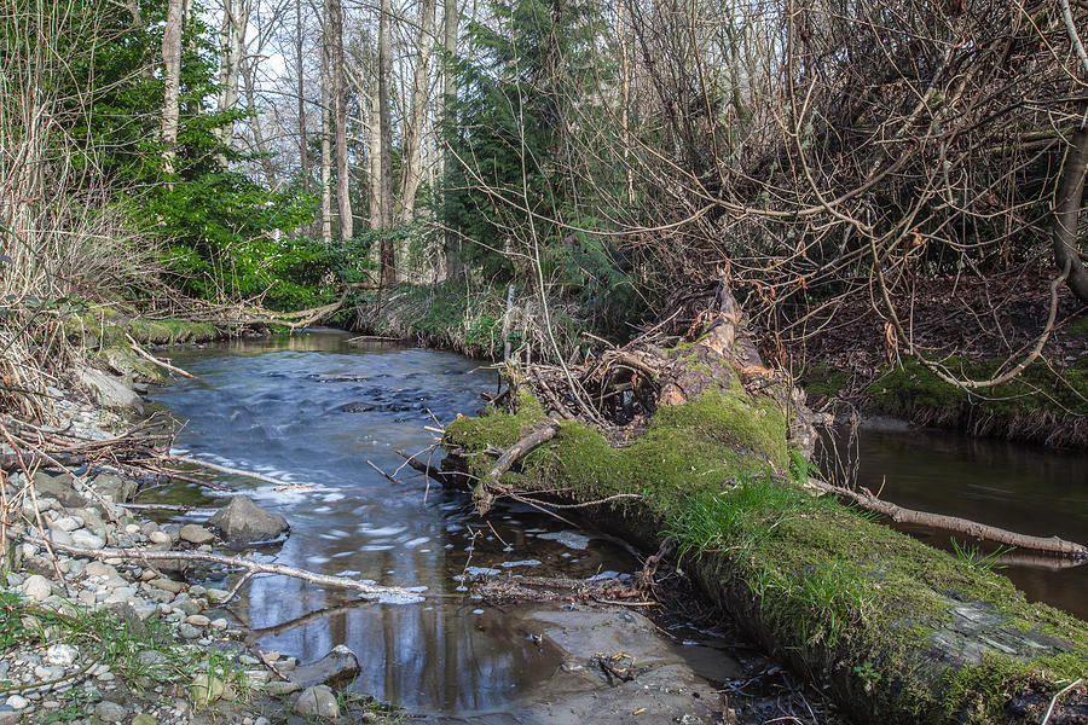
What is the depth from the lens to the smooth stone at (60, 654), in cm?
304.5
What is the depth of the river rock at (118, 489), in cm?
557.0
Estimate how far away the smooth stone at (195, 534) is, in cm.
510.9
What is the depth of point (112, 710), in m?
2.762
